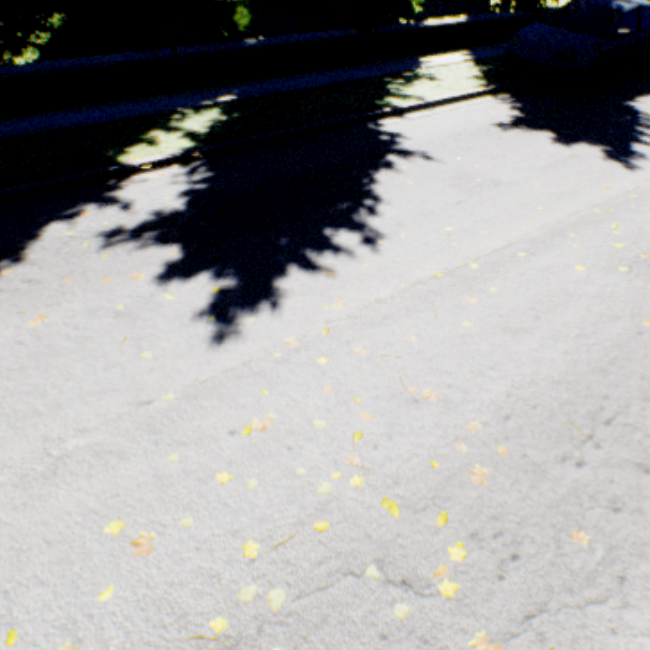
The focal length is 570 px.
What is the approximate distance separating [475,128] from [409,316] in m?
5.58

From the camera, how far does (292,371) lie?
4.69 m

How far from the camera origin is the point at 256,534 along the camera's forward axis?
3.63 m

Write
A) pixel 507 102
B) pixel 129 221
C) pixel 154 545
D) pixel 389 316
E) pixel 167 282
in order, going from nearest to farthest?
1. pixel 154 545
2. pixel 389 316
3. pixel 167 282
4. pixel 129 221
5. pixel 507 102

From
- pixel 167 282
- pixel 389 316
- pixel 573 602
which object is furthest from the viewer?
pixel 167 282

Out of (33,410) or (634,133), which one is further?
(634,133)

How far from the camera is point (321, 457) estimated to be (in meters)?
4.03

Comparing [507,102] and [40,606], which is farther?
[507,102]

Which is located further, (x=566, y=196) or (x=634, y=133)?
(x=634, y=133)

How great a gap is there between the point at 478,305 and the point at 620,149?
204 inches

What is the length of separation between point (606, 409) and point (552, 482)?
86 centimetres

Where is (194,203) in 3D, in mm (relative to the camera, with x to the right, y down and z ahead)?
(-1605, -1553, 7131)

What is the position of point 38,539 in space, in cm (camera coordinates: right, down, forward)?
(-160, 117, 368)

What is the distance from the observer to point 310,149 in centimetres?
857

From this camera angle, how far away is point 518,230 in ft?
21.0

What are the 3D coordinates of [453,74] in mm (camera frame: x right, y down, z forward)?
(2889, -5625, 11888)

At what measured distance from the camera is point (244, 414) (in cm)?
435

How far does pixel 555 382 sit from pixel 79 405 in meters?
3.57

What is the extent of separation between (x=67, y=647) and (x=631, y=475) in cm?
334

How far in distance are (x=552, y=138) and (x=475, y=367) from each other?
596 cm

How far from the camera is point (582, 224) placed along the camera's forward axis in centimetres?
646

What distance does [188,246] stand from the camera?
6.28 metres

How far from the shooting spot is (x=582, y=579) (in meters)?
3.32
